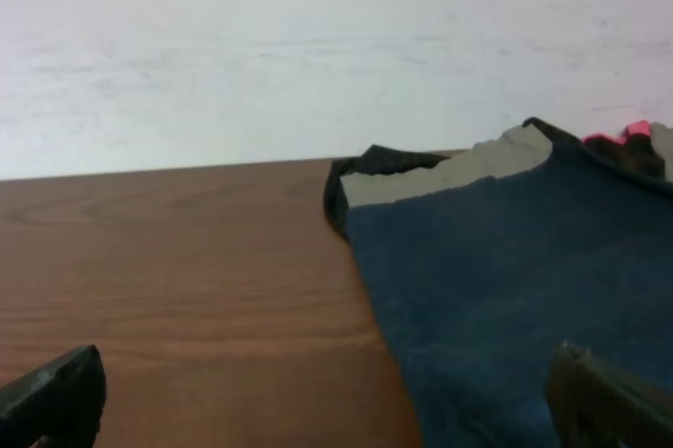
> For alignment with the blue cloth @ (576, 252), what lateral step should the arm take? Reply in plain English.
About 8.2 inches to the right, I think.
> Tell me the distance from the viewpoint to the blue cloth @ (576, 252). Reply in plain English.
Maybe 14.4 inches.
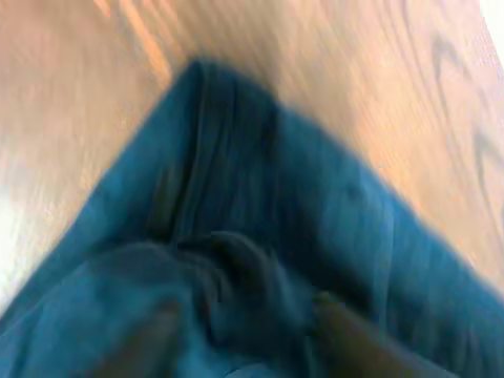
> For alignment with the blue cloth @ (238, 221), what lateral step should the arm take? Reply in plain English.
About 0.2 inches to the left, I think.
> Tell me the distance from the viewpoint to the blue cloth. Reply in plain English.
Maybe 8.5 inches.
